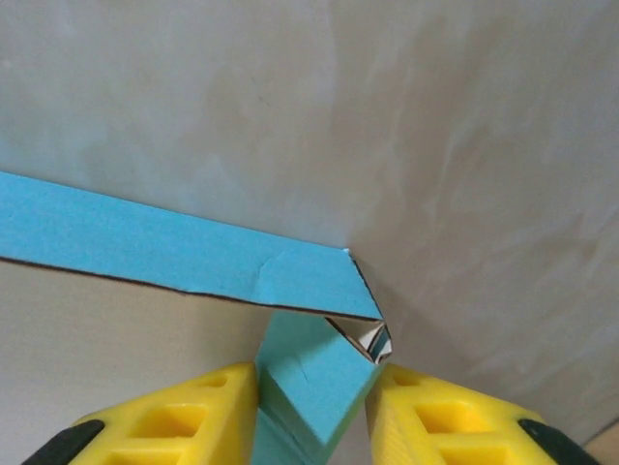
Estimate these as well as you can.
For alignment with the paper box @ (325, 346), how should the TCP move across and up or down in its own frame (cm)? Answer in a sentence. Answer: Lining the jaws up with the paper box @ (325, 346) requires a translation of 0 centimeters to the right and 2 centimeters up.
